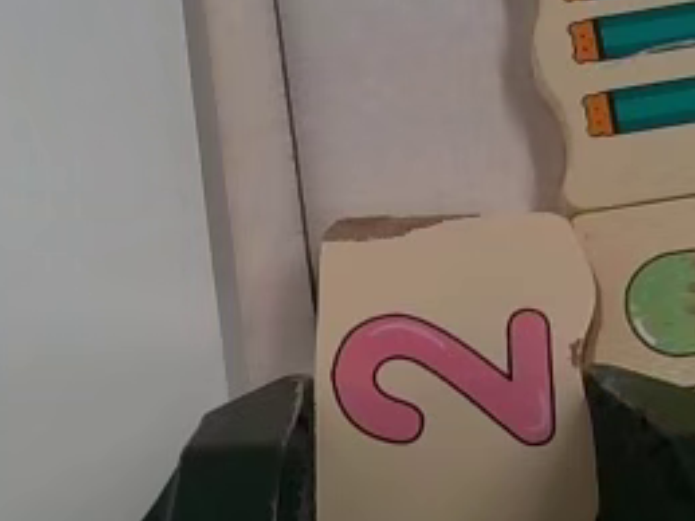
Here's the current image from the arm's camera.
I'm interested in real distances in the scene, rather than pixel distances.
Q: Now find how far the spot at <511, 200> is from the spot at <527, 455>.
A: Close to 33 mm.
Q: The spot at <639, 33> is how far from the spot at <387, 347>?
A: Straight line: 47 mm.
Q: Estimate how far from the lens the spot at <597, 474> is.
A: 94 mm from the camera.
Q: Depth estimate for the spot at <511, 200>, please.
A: Estimated at 117 mm.
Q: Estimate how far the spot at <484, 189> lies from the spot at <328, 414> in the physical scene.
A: My estimate is 34 mm.
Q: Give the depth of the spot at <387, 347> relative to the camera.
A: Its depth is about 99 mm.
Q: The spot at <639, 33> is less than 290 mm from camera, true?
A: Yes.
